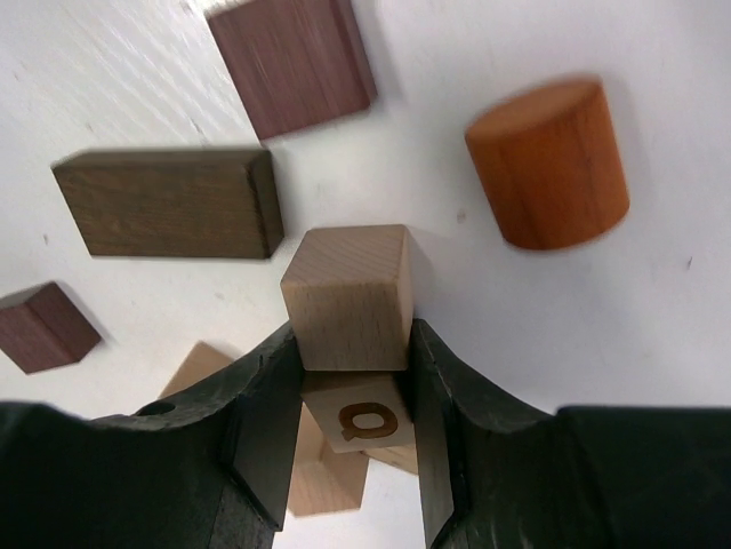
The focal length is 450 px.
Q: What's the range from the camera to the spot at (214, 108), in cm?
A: Roughly 12.0cm.
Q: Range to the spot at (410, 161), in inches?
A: Around 4.7in.
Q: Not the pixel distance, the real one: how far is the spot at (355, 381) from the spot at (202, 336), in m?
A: Best guess: 0.073m.
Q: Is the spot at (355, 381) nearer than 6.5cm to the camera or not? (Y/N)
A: N
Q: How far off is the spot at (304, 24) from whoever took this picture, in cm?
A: The depth is 9.3cm.
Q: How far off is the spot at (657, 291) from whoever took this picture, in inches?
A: Looks like 5.1in.
